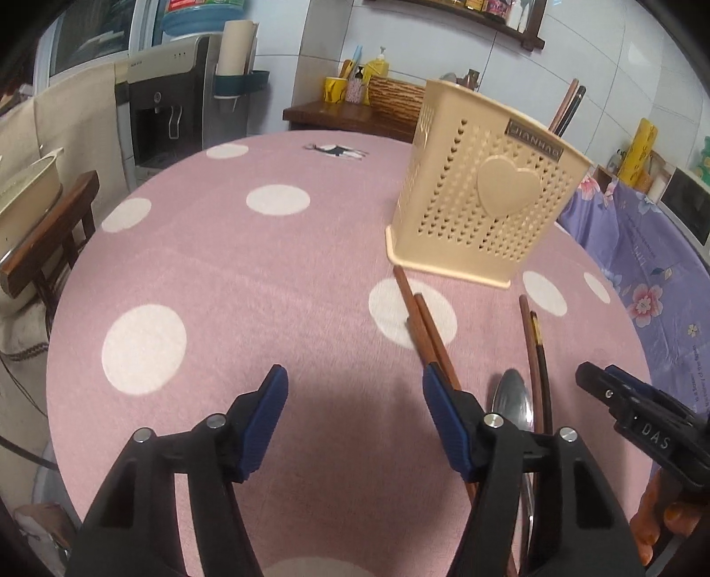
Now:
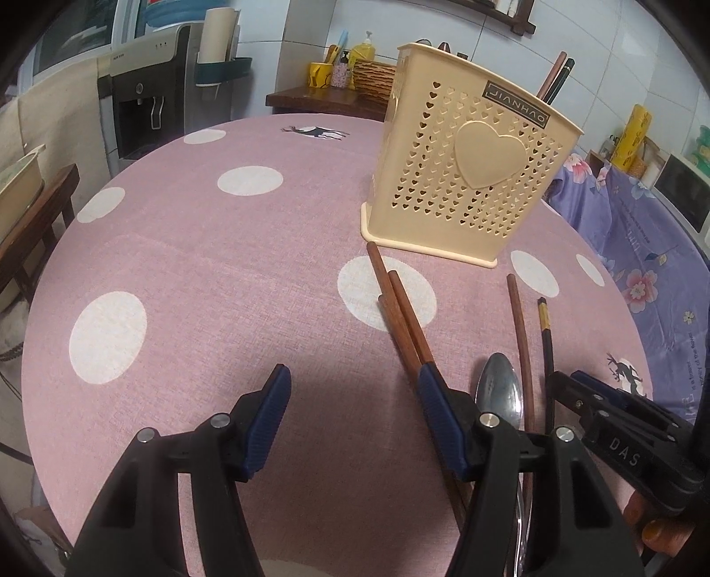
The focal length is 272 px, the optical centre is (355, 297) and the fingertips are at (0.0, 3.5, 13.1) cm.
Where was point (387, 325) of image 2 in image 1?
[415, 343]
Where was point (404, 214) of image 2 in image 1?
[428, 239]
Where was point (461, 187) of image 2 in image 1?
[481, 215]
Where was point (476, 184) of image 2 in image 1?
[495, 213]
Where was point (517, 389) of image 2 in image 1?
[528, 400]
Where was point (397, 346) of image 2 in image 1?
[424, 363]
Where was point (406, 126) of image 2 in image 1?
[434, 160]
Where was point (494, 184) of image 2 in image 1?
[511, 213]
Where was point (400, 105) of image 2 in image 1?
[429, 140]
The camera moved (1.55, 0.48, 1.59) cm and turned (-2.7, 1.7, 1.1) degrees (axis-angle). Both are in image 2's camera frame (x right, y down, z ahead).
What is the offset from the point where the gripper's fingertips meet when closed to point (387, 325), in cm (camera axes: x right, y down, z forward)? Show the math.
In image 1: (415, 343)
Lens distortion: small
Corrected for the turn = (415, 343) rotated by (2.7, -1.7, -1.1) degrees = (407, 329)
Parallax in x = 407 - 387 = 20 px
Pixels from centre = 407 - 355 = 52 px
Depth = (focal length * move right - pixels from centre * move ahead) / parallax = (272 * 1.55 - 52 * 1.59) / 20 = (421.6 - 82.68) / 20 = 338.92 / 20 = 16.9 cm
Right of the camera = (x - centre x) * depth / focal length = (387 - 355) * 16.9 / 272 = 2.0 cm
Down from the camera = (y - centre y) * depth / focal length = (325 - 297) * 16.9 / 272 = 1.7 cm
From the fingertips = (right, down, depth) - fingertips = (2.0, 1.7, 16.9) - (0.0, 3.5, 13.1) = (2.0, -1.8, 3.8) cm
Between the fingers? no
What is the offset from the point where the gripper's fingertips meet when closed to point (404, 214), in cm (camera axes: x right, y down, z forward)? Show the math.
In image 1: (428, 239)
Lens distortion: too large to triangulate
Depth by eye: about 19.5 cm
Right of the camera: about 3.7 cm
Down from the camera: about -6.2 cm
From the fingertips = (right, down, depth) - fingertips = (3.7, -6.2, 19.5) - (0.0, 3.5, 13.1) = (3.7, -9.7, 6.4) cm
Between the fingers? no
